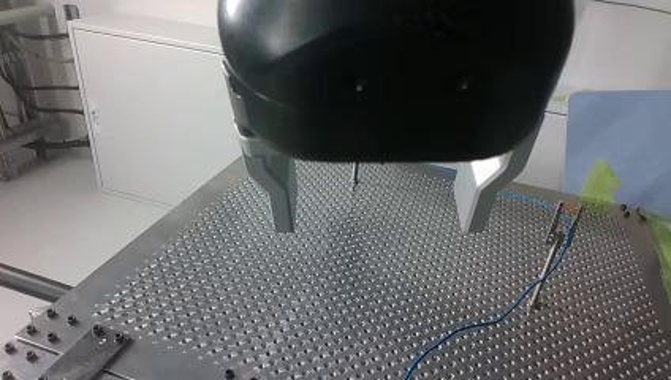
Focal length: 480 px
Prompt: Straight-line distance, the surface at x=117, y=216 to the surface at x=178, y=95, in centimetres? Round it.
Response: 59 centimetres

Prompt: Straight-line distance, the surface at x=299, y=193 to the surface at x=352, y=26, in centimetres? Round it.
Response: 83 centimetres

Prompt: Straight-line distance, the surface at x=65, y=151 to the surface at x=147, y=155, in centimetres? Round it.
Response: 75 centimetres

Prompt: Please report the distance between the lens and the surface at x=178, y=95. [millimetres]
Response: About 1746 millimetres from the camera.

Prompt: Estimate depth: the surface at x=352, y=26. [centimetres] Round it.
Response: Close to 8 centimetres.

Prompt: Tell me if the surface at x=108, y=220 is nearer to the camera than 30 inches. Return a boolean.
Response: false

